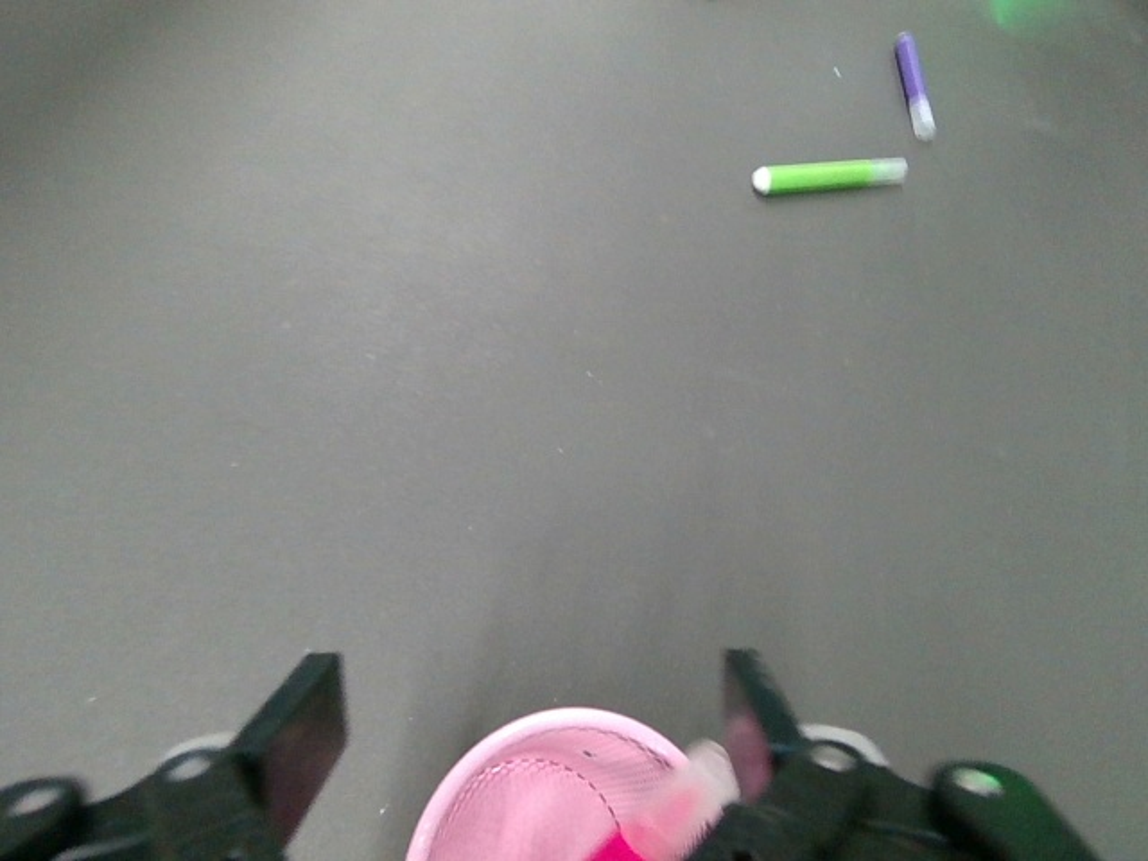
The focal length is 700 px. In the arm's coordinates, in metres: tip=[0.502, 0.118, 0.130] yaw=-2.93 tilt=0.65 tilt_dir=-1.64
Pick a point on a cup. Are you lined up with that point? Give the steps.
Cup: at (556, 791)
Going straight down, the gripper lands at: (508, 735)
Offset right in the image ~ 0.027 m
Offset up in the image ~ -0.012 m
Image right, in the arm's axes = (cos(yaw), sin(yaw)) = (cos(-2.93), sin(-2.93)) = (-0.978, -0.210)
Image up, in the arm's axes = (-sin(yaw), cos(yaw)) = (0.210, -0.978)
Move = offset right * image right + offset up * image up = 0.027 * (-0.978, -0.210) + (-0.012) * (0.210, -0.978) = (-0.029, 0.006) m
Goal = tip + move = (0.502, 0.118) + (-0.029, 0.006) = (0.473, 0.124) m
Distance to move = sqrt((-0.029)**2 + 0.006**2) = 0.030 m
Lined up (within 0.02 m)? 0.030 >= 0.02, so no
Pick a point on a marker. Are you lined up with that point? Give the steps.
Marker: at (673, 817)
Going straight down, the gripper lands at: (508, 735)
Offset right in the image ~ 0.047 m
Offset up in the image ~ -0.023 m
Image right, in the arm's axes = (cos(yaw), sin(yaw)) = (cos(-2.93), sin(-2.93)) = (-0.978, -0.210)
Image up, in the arm's axes = (-sin(yaw), cos(yaw)) = (0.210, -0.978)
Move = offset right * image right + offset up * image up = 0.047 * (-0.978, -0.210) + (-0.023) * (0.210, -0.978) = (-0.051, 0.013) m
Goal = tip + move = (0.502, 0.118) + (-0.051, 0.013) = (0.451, 0.131) m
Distance to move = sqrt((-0.051)**2 + 0.013**2) = 0.053 m
Lined up (within 0.02 m)? 0.053 >= 0.02, so no
